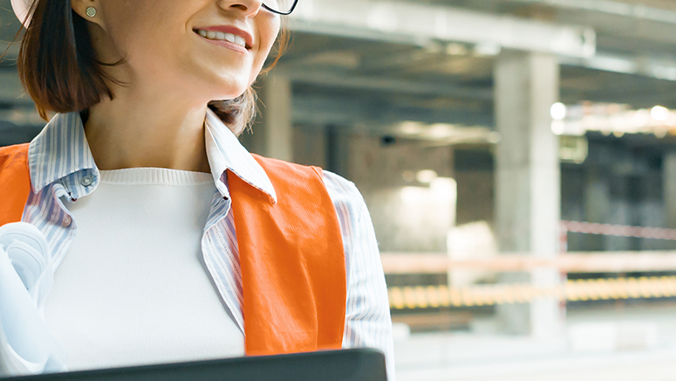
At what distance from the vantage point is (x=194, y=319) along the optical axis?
1243 millimetres

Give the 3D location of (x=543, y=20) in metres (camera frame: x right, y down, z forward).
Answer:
(2.62, -2.16, 12.22)

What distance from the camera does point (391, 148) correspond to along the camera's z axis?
22.1 m

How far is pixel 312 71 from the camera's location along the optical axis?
1618 cm

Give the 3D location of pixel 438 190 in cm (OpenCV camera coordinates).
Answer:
(236, -1, 2261)

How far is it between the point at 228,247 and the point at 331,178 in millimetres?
199

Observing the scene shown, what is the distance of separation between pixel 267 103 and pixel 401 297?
7527 millimetres

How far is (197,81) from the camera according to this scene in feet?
4.31

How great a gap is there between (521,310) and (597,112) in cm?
1024

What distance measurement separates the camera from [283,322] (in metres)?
1.22

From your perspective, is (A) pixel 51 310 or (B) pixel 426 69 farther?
(B) pixel 426 69

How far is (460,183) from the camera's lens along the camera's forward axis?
2427 cm

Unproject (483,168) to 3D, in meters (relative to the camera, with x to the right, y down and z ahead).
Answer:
(3.79, -0.58, 24.99)

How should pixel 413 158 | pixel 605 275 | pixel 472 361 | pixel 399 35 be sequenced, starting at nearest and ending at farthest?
pixel 472 361, pixel 399 35, pixel 413 158, pixel 605 275

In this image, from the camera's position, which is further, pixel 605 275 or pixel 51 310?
pixel 605 275

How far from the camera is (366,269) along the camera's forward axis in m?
1.31

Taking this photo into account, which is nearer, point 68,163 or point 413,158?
point 68,163

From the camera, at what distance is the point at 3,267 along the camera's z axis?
1.00m

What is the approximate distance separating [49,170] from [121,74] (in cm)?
17

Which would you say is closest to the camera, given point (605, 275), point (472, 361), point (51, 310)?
point (51, 310)

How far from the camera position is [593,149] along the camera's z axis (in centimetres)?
2651

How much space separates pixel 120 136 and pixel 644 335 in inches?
375

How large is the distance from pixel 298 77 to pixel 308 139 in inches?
220
